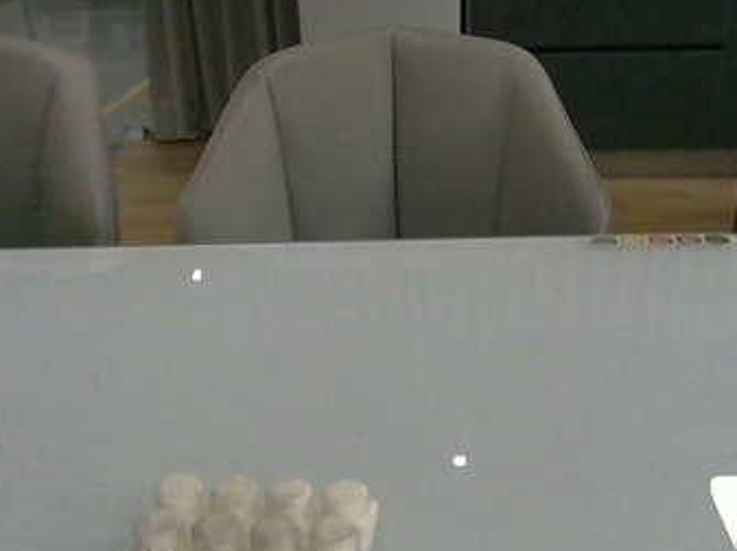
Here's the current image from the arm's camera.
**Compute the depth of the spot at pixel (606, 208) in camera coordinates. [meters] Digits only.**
0.952

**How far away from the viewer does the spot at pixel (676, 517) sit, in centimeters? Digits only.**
49.6

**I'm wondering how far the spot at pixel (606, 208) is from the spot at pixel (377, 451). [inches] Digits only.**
19.5

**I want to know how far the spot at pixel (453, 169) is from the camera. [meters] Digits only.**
1.028

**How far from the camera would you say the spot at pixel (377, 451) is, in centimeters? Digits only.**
57.2

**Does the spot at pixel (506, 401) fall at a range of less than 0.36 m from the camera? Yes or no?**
No.

